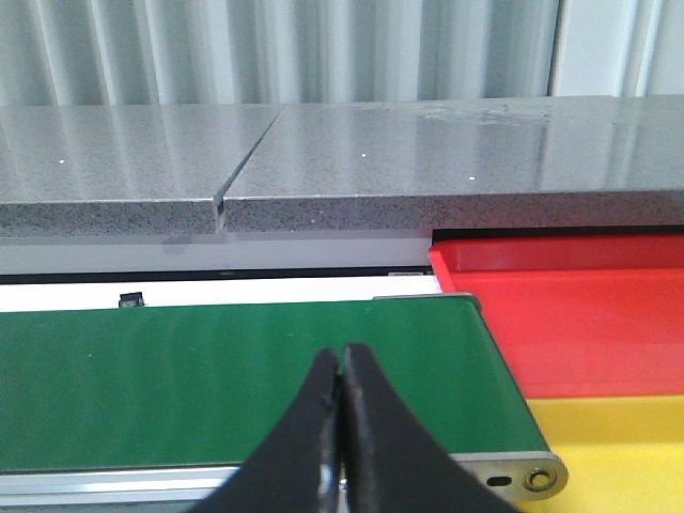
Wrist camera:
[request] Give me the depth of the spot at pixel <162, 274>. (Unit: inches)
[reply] 22.6 inches
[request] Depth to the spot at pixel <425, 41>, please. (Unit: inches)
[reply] 40.6 inches
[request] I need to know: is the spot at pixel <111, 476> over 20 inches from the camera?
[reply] no
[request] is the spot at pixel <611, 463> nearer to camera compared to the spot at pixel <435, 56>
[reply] yes
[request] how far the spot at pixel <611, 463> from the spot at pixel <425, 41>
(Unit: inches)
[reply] 34.6 inches
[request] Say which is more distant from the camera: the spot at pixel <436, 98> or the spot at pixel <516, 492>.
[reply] the spot at pixel <436, 98>
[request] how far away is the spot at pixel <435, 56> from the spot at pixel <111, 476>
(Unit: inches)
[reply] 39.1 inches
